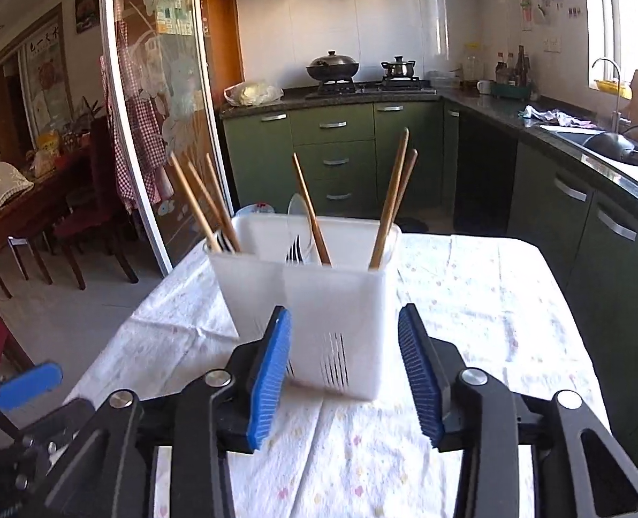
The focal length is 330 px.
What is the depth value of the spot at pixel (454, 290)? 0.403 m
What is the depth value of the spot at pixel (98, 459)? 0.052 m
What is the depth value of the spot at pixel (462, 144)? 1.412 m
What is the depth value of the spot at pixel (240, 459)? 0.249 m
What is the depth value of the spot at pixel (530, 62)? 1.344 m
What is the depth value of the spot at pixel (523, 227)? 0.908 m
